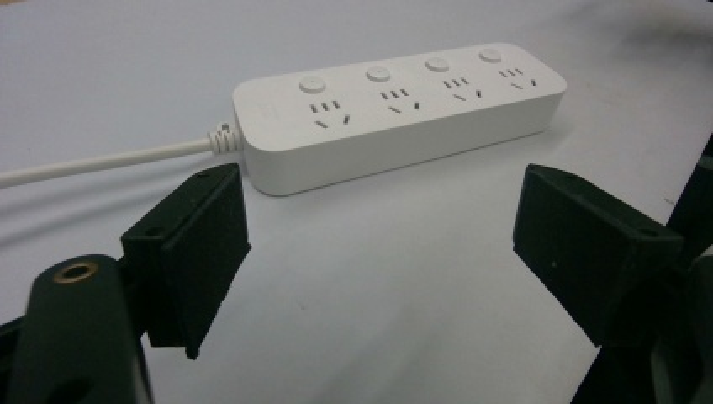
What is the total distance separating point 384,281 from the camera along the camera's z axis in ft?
0.542

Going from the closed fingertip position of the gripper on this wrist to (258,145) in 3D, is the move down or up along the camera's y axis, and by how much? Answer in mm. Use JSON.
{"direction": "up", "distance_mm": 23}

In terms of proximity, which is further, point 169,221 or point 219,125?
point 219,125

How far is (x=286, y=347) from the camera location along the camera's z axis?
0.472ft

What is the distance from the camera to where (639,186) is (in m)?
0.216

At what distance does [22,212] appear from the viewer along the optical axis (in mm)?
180

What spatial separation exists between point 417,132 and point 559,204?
120mm

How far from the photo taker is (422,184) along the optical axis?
8.19 inches

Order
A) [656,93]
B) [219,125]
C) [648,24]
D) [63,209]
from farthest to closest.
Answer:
1. [648,24]
2. [656,93]
3. [219,125]
4. [63,209]

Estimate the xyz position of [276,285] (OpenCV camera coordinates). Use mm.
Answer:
(-35, 37, 162)

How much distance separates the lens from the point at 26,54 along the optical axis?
0.280 m

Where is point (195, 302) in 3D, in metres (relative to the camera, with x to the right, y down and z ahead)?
(-0.034, 0.021, 0.078)

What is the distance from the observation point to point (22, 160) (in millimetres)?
204

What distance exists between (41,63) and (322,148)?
9.86 inches

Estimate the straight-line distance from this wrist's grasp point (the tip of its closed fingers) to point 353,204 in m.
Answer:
0.088

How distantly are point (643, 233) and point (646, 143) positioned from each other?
228mm

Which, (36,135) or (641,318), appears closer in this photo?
(641,318)

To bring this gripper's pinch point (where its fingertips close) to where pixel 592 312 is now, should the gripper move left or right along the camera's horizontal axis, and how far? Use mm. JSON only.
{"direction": "right", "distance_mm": 46}

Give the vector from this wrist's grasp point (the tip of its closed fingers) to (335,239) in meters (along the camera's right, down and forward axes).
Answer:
(-0.015, 0.023, 0.071)

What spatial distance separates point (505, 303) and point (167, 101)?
241mm

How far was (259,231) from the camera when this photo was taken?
0.592ft

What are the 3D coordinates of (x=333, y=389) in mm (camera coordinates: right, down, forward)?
(-8, 69, 135)

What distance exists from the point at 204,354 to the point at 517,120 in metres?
0.210

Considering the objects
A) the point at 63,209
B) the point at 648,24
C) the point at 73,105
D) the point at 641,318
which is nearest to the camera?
the point at 641,318

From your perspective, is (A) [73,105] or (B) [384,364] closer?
(B) [384,364]

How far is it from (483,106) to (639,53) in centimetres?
24.3

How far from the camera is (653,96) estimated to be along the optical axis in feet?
0.934
